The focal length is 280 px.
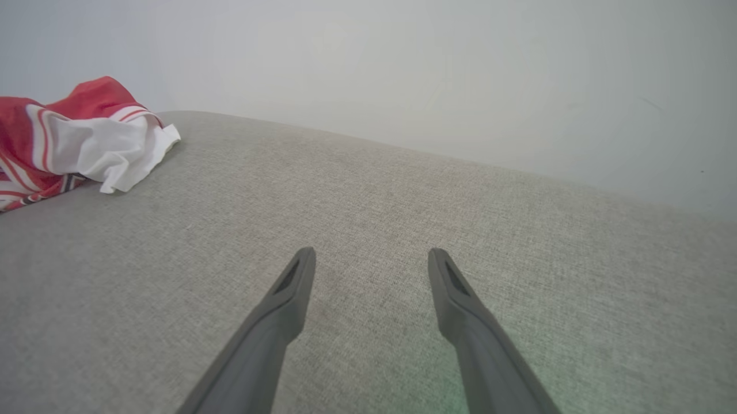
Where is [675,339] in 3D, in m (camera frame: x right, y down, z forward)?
(0.108, 0.039, 0.094)

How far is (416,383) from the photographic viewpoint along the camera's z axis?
92 mm

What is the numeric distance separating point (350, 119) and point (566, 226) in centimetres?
44.2

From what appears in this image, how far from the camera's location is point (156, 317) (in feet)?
0.404

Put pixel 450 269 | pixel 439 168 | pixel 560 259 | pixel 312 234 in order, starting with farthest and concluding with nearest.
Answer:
pixel 439 168 → pixel 312 234 → pixel 560 259 → pixel 450 269

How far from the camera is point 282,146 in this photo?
10.13 inches

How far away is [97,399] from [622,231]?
0.780ft

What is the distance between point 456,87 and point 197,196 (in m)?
0.356

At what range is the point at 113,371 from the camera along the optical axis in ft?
0.351

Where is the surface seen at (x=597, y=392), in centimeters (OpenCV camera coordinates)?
(7.1, 5.1, 8.4)

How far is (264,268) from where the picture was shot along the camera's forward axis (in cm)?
13.8

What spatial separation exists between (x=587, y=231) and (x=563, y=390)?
0.284 ft

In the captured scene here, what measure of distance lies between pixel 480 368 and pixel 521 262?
75 millimetres

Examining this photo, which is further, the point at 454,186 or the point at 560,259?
the point at 454,186

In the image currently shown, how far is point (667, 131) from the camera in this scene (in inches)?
11.94

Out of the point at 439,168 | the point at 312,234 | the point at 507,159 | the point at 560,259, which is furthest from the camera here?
the point at 507,159

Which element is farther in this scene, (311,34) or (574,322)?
(311,34)

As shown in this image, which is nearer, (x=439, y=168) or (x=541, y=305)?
(x=541, y=305)

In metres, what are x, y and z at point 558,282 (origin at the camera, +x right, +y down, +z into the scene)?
(0.078, 0.023, 0.116)

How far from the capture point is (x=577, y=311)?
0.345ft

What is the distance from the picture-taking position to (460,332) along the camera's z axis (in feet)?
0.255

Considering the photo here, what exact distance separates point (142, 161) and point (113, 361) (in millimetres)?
196

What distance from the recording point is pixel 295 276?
91mm
